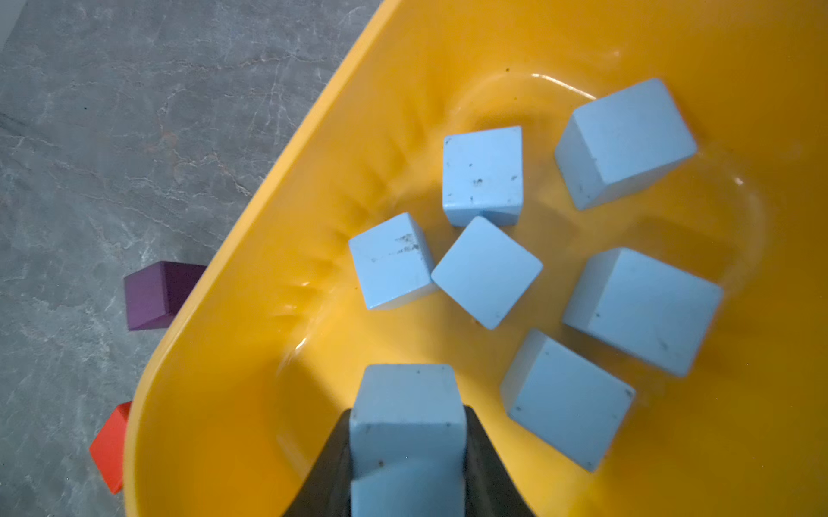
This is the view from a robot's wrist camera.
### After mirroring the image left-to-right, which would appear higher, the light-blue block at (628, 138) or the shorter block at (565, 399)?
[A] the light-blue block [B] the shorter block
A

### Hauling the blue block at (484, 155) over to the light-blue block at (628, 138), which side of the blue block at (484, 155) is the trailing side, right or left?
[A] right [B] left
B

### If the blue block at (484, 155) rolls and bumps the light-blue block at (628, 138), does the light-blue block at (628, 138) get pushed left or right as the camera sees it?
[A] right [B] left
A

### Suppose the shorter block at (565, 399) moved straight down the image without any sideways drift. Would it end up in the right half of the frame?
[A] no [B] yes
B

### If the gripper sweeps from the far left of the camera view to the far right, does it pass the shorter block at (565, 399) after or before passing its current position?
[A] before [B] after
B

